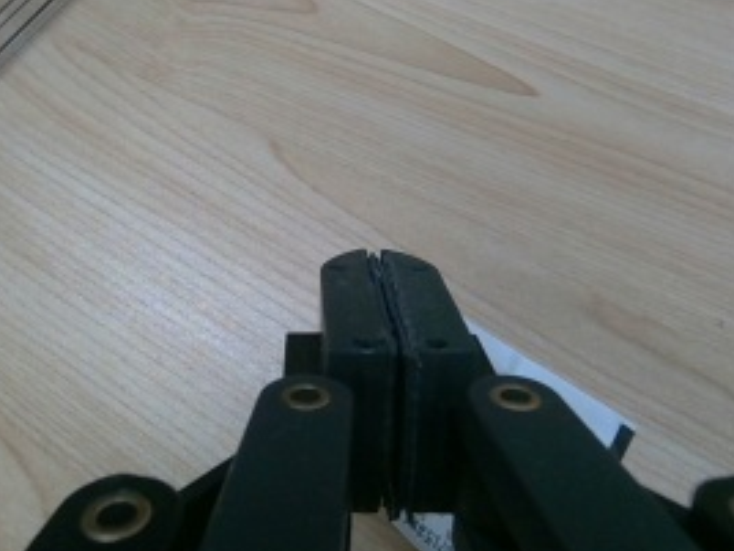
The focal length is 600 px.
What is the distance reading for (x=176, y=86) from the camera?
0.558 feet

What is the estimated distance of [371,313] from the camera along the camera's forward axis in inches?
3.56

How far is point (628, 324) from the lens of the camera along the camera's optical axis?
142mm

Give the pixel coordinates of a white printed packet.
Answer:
(584, 412)

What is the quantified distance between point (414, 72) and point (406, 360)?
0.378 ft

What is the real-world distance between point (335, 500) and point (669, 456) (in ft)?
0.332

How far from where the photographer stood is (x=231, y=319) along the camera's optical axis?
0.141 m

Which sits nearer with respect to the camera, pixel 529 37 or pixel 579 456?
pixel 579 456

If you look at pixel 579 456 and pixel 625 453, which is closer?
pixel 579 456

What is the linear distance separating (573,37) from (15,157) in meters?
0.165

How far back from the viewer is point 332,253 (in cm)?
14.9

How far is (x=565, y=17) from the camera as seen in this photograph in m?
0.180

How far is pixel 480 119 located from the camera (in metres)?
0.165

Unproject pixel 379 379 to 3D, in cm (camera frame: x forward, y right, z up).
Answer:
(8.1, 0.1, -1.4)

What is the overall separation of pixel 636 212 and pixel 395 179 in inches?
2.39

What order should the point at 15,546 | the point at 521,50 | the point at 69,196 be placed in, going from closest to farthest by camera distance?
the point at 15,546 → the point at 69,196 → the point at 521,50

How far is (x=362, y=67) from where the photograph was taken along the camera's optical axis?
0.567 feet

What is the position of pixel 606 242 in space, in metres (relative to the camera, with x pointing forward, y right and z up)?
(0.150, 0.058, 0.008)
